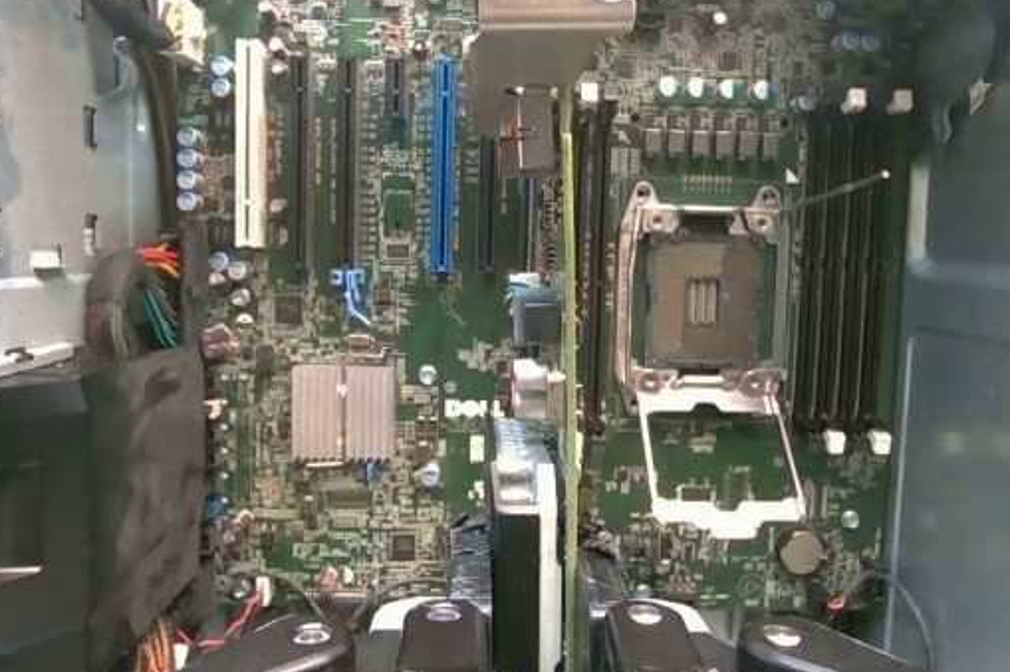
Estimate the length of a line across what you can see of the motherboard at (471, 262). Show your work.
Real size ≈ 30.6 cm
Endpoints: (208, 267), (902, 255)
Size in the image = √((902 − 208)² + (267 − 255)²) = 694 px
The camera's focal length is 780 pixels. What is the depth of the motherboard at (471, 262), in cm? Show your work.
Depth = focal length × real size ÷ size in the image = 780 × 30.6 ÷ 694 = 34.4 cm
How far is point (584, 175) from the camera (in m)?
0.340
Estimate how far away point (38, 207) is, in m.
0.246
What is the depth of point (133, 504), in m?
0.260
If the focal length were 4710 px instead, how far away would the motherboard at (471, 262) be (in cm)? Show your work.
Depth = focal length × real size ÷ size in the image = 4710 × 30.6 ÷ 694 = 207.7 cm
